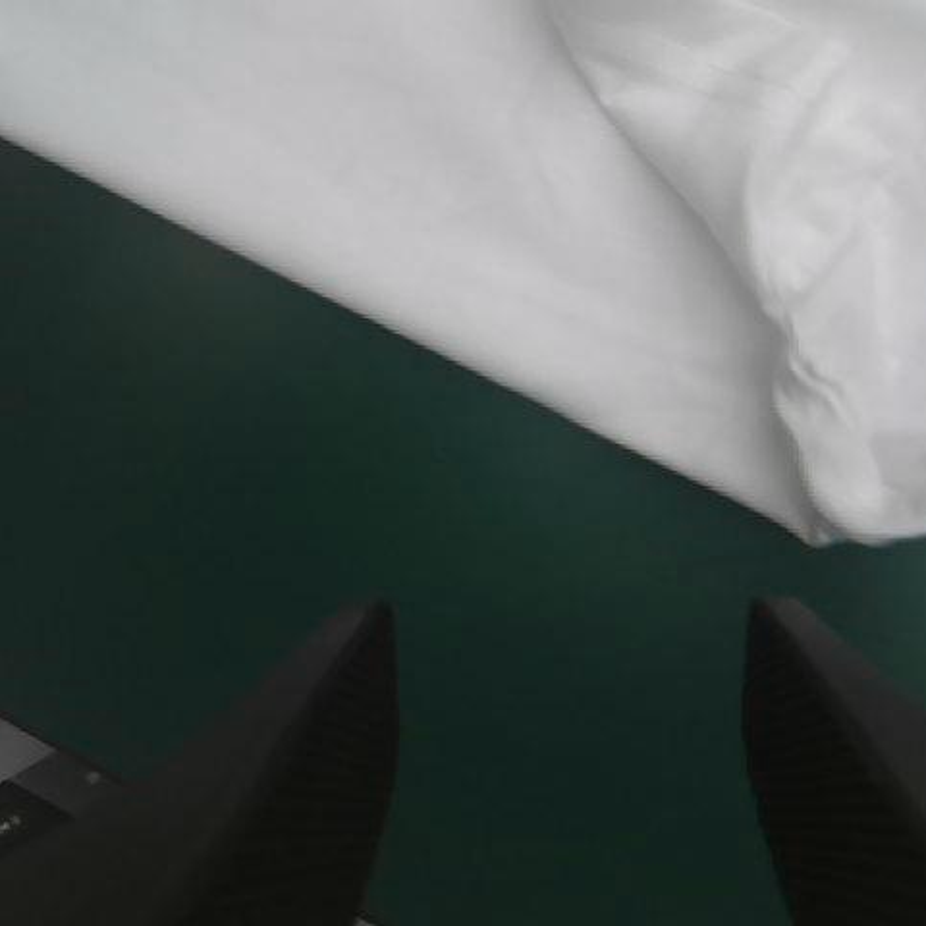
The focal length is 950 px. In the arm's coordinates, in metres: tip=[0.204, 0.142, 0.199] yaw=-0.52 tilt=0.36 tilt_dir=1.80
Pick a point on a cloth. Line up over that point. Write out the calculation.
Cloth: at (830, 251)
Where the gripper would land: (675, 504)
Error right in the image ≈ 0.034 m
Error up in the image ≈ 0.062 m
Image right, in the arm's axes = (cos(yaw), sin(yaw)) = (cos(-0.52), sin(-0.52)) = (0.868, -0.497)
Image up, in the arm's axes = (-sin(yaw), cos(yaw)) = (0.497, 0.868)
Move = error right × image right + error up × image up = 0.034 × (0.868, -0.497) + 0.062 × (0.497, 0.868) = (0.060, 0.037) m
Goal = tip + move = (0.204, 0.142) + (0.060, 0.037) = (0.264, 0.179) m
Length of the move = √(0.060² + 0.037²) = 0.070 m
Lined up to begin with (within 0.02 m)? 0.070 ≥ 0.02, so no
